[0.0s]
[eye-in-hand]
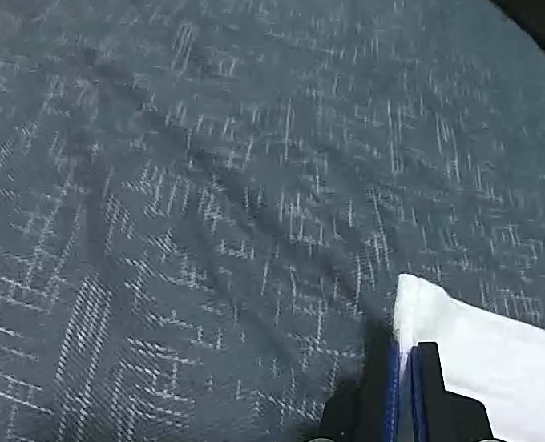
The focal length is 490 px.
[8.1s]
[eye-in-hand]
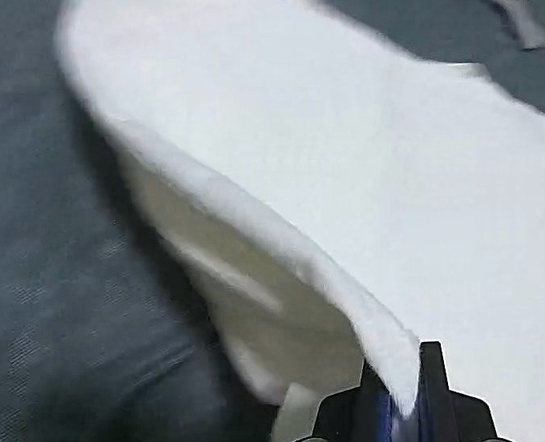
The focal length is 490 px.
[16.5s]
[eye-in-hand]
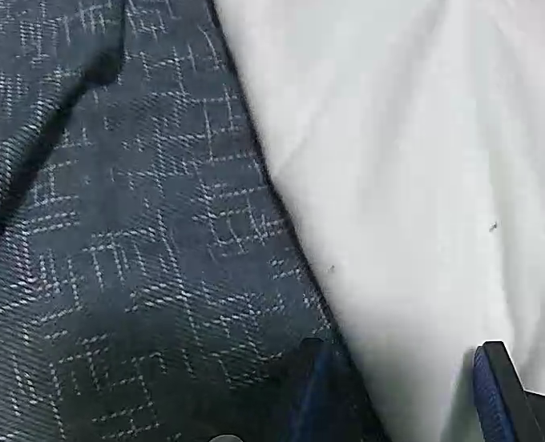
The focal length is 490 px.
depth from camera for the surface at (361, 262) 0.126 metres
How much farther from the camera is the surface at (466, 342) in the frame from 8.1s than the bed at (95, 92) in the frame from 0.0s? 0.101 metres
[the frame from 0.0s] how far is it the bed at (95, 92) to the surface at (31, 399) 0.109 metres
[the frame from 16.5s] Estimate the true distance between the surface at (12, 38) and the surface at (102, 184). 0.059 metres
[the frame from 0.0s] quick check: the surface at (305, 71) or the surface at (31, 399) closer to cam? the surface at (31, 399)
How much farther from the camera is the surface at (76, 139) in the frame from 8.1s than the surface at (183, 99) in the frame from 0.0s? 0.032 metres
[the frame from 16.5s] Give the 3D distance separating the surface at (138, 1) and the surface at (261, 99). 0.066 metres
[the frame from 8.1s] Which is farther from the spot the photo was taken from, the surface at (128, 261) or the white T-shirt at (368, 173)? the white T-shirt at (368, 173)
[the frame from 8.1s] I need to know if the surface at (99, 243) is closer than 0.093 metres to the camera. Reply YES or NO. NO
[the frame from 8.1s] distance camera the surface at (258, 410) 0.209 metres
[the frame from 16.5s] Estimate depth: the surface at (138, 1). 0.161 metres
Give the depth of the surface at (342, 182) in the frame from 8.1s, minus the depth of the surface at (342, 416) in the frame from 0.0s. 0.185 metres
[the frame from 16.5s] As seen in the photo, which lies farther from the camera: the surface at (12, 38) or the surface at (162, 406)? the surface at (12, 38)
